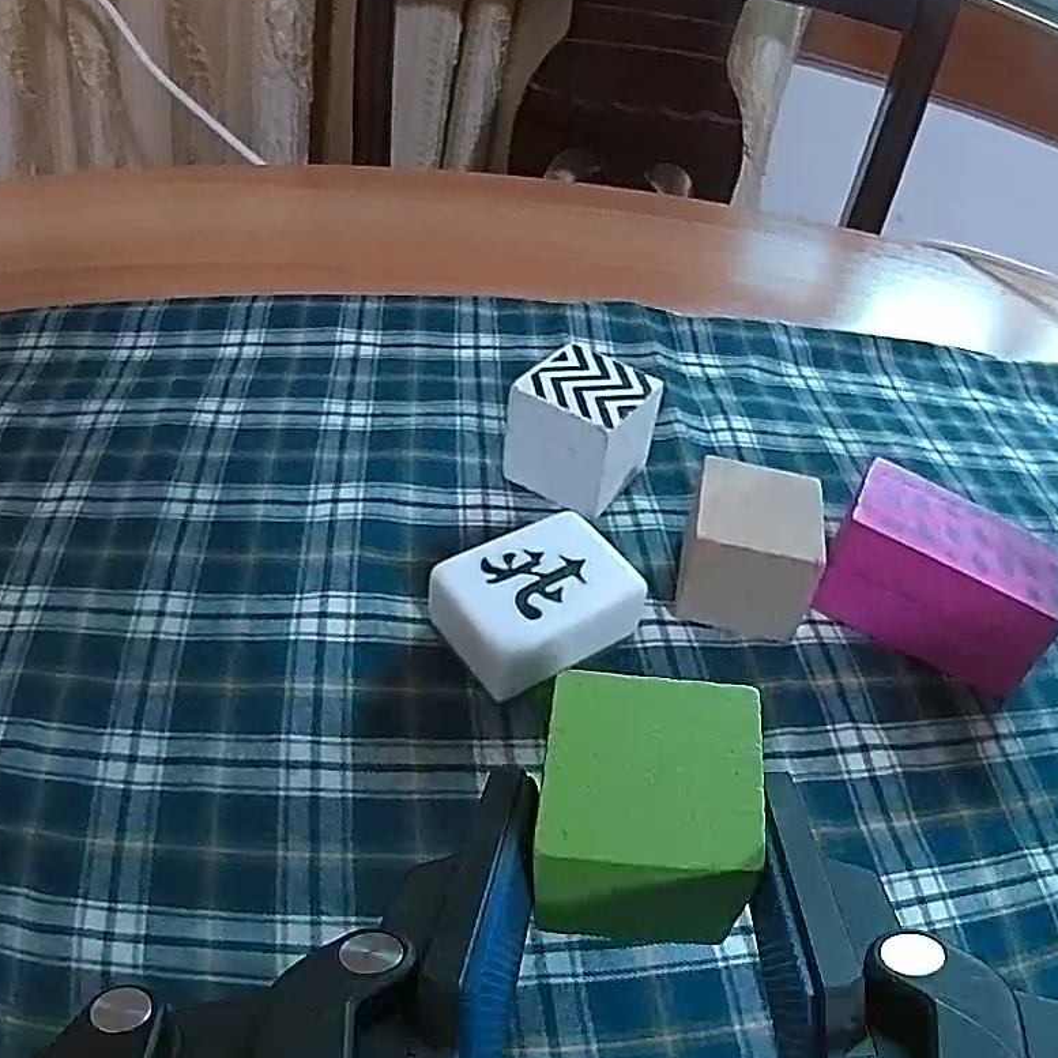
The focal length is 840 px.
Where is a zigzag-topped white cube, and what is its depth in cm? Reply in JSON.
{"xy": [583, 411], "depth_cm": 20.3}
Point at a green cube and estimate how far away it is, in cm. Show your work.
Position in the image: (651, 768)
Endpoints: (640, 941), (663, 679)
Apparent size = sqrt((663 - 640)^2 + (941 - 679)^2) = 263 px
Real size: about 3.7 cm
Depth = focal length * real size / apparent size = 840 * 3.7 / 263 = 11.8 cm
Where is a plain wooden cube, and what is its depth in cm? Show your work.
Position in the image: (750, 558)
Endpoints: (736, 631), (772, 470)
Apparent size = sqrt((772 - 736)^2 + (631 - 470)^2) = 165 px
Real size: about 3.9 cm
Depth = focal length * real size / apparent size = 840 * 3.9 / 165 = 19.9 cm
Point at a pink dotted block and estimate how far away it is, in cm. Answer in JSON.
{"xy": [947, 583], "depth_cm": 19.0}
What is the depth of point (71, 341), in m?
0.232
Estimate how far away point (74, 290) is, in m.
0.256
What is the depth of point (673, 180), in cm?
53.9
